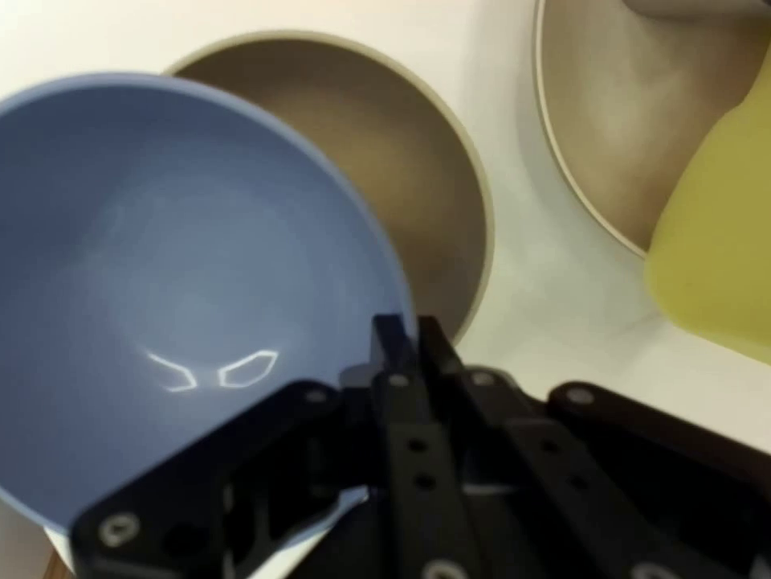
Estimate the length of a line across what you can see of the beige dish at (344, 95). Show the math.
True span ≈ 12.0 cm
Edge pixels: (251, 35), (489, 263)
Apparent span = √((489 - 251)² + (263 - 35)²) = 330 px
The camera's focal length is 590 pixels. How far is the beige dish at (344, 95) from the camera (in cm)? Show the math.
Distance = focal length · true span / apparent span = 590 · 12.0 / 330 = 21.5 cm
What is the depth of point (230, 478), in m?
0.095
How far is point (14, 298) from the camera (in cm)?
20.4
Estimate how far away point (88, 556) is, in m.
0.079
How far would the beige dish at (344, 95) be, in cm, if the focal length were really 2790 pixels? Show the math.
Distance = focal length · true span / apparent span = 2790 · 12.0 / 330 = 101.5 cm
